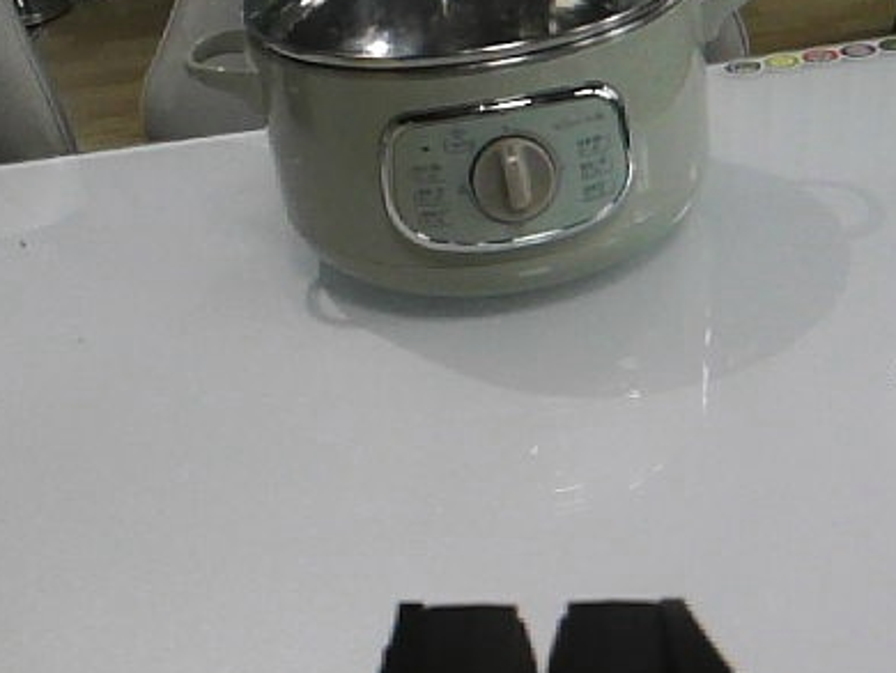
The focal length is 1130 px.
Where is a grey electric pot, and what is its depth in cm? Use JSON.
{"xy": [479, 74], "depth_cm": 50.8}
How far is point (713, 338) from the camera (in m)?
0.555
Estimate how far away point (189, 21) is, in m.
0.883
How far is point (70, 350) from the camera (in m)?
0.611
